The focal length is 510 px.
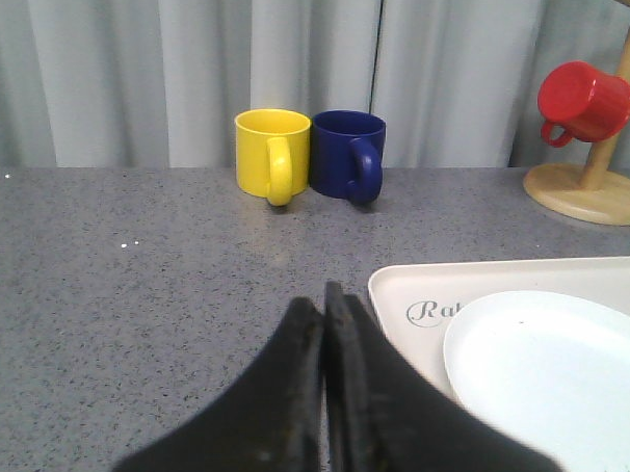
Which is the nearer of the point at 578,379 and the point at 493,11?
the point at 578,379

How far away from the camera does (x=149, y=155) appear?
26.42 inches

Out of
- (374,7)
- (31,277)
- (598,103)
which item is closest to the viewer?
(31,277)

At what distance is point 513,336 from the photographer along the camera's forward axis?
0.407m

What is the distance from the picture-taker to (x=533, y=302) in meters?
0.423

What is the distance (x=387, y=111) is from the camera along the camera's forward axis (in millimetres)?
639

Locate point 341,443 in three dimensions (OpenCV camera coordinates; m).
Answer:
(0.005, 0.036, 0.091)

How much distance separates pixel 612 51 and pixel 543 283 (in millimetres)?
355

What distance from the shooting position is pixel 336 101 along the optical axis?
0.635 metres

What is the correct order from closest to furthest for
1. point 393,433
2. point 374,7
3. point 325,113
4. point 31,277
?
point 393,433 < point 31,277 < point 374,7 < point 325,113

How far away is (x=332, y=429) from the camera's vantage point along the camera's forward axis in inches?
4.18

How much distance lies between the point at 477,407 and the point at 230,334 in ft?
0.608

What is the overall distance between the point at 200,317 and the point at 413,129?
40.0 centimetres

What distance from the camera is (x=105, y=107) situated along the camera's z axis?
61.5 cm

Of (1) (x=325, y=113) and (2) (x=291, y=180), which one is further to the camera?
(1) (x=325, y=113)

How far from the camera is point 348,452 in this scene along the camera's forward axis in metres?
0.084

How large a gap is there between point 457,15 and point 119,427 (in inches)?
21.86

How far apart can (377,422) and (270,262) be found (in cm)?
41.5

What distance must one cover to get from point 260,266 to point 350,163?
0.170 metres

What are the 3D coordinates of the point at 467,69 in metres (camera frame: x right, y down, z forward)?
(0.190, -0.208, 0.627)

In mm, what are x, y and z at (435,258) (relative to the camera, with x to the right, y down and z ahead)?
(118, 22, 500)

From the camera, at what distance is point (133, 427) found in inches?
12.77
